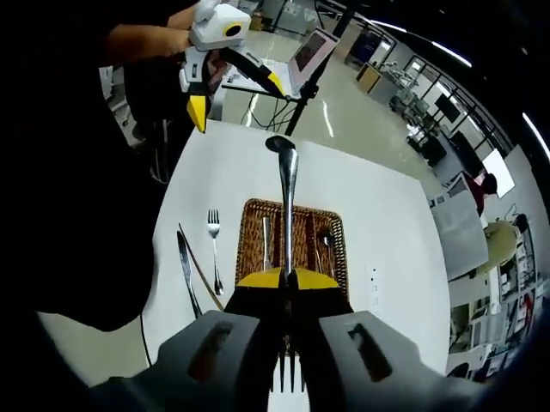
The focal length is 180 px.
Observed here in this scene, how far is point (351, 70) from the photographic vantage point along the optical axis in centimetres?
510.0

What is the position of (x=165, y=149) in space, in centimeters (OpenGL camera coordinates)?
(-43.5, 14.9, -54.6)

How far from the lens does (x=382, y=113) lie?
3.66 metres

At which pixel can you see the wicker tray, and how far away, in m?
(338, 225), 0.464 m

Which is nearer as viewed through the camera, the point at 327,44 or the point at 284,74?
the point at 327,44

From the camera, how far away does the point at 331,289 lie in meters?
0.09

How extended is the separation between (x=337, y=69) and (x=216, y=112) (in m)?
5.34

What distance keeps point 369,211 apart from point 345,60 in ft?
21.16

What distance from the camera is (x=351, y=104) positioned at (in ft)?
10.40

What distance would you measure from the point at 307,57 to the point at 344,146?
1.83 metres

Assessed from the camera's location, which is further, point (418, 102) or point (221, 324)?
point (418, 102)

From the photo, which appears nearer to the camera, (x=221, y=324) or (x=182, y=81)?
(x=221, y=324)

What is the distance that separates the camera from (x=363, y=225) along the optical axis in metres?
0.55

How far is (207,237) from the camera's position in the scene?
1.241ft

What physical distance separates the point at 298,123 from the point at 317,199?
1.86 meters

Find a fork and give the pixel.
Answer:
[287,184]

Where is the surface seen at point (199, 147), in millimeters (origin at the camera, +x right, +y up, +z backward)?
(-260, 133, -502)

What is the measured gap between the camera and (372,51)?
4245mm

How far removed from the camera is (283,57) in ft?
10.95
